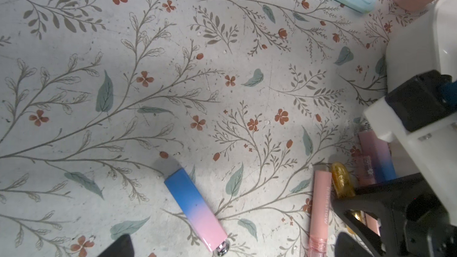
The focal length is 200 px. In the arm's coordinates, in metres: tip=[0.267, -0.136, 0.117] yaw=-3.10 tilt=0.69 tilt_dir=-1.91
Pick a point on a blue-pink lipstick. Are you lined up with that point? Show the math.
Blue-pink lipstick: at (195, 209)
Spot straight below the gripper: (204, 208)
Gap right in the picture ~ -0.008 m
Gap up in the picture ~ -0.001 m
Picture right, in the arm's axes = (cos(yaw), sin(yaw)) = (cos(-3.10), sin(-3.10)) = (-0.999, -0.042)
Picture up, in the arm's axes = (-sin(yaw), cos(yaw)) = (0.042, -0.999)
Move = gap right * picture right + gap up * picture up = -0.008 * (-0.999, -0.042) + (-0.001) * (0.042, -0.999) = (0.008, 0.001) m
Target = tip + move = (0.267, -0.136) + (0.008, 0.001) = (0.275, -0.135) m
Distance to move = sqrt(0.008**2 + 0.001**2) = 0.008 m
Lined up (within 0.02 m)? 0.008 < 0.02, so yes
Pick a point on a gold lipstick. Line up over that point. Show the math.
Gold lipstick: at (340, 179)
Spot straight below the gripper: (204, 208)
Gap right in the picture ~ 0.146 m
Gap up in the picture ~ 0.019 m
Picture right, in the arm's axes = (cos(yaw), sin(yaw)) = (cos(-3.10), sin(-3.10)) = (-0.999, -0.042)
Picture up, in the arm's axes = (-sin(yaw), cos(yaw)) = (0.042, -0.999)
Move = gap right * picture right + gap up * picture up = 0.146 * (-0.999, -0.042) + 0.019 * (0.042, -0.999) = (-0.145, -0.025) m
Target = tip + move = (0.267, -0.136) + (-0.145, -0.025) = (0.122, -0.161) m
Distance to move = sqrt((-0.145)**2 + (-0.025)**2) = 0.147 m
Lined up before the move (within 0.02 m)? 0.147 >= 0.02, so no
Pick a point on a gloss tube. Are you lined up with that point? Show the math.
Gloss tube: at (319, 226)
Spot straight below the gripper: (204, 208)
Gap right in the picture ~ 0.119 m
Gap up in the picture ~ -0.025 m
Picture right, in the arm's axes = (cos(yaw), sin(yaw)) = (cos(-3.10), sin(-3.10)) = (-0.999, -0.042)
Picture up, in the arm's axes = (-sin(yaw), cos(yaw)) = (0.042, -0.999)
Move = gap right * picture right + gap up * picture up = 0.119 * (-0.999, -0.042) + (-0.025) * (0.042, -0.999) = (-0.120, 0.020) m
Target = tip + move = (0.267, -0.136) + (-0.120, 0.020) = (0.147, -0.116) m
Distance to move = sqrt((-0.120)**2 + 0.020**2) = 0.122 m
Lined up (within 0.02 m)? 0.122 >= 0.02, so no
